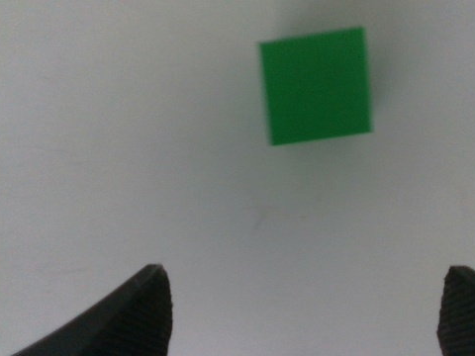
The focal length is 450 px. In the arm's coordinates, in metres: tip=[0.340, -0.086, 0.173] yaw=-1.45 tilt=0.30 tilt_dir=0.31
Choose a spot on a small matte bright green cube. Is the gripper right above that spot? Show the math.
Small matte bright green cube: at (314, 64)
Where the gripper would land: (306, 219)
Gap right in the image: about 0.004 m
Gap up in the image: about 0.079 m
Image right, in the arm's axes = (cos(yaw), sin(yaw)) = (cos(-1.45), sin(-1.45)) = (0.121, -0.993)
Image up, in the arm's axes = (-sin(yaw), cos(yaw)) = (0.993, 0.121)
Move = gap right * image right + gap up * image up = 0.004 * (0.121, -0.993) + 0.079 * (0.993, 0.121) = (0.079, 0.006) m
Target = tip + move = (0.340, -0.086) + (0.079, 0.006) = (0.419, -0.080) m
Length of the move = sqrt(0.079^2 + 0.006^2) = 0.079 m
Lined up (within 0.02 m)? 0.079 >= 0.02, so no
